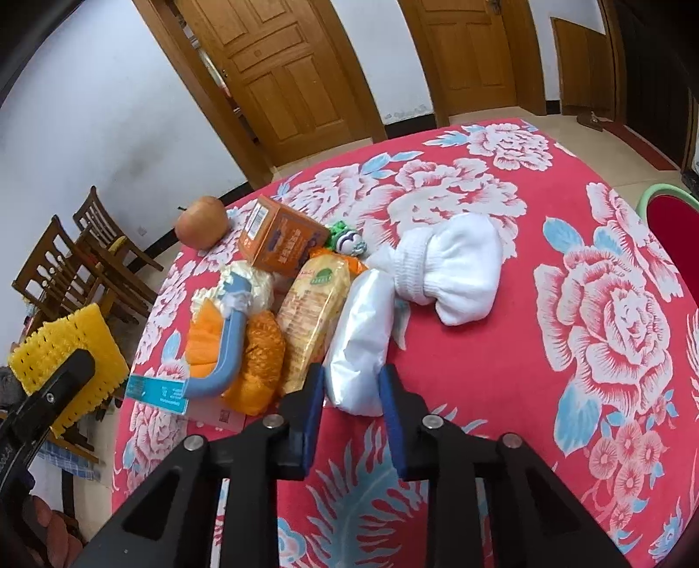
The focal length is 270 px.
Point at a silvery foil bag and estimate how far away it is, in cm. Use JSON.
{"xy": [355, 358], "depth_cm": 11.9}
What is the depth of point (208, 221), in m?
0.28
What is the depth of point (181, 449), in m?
0.06
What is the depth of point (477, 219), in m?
0.12
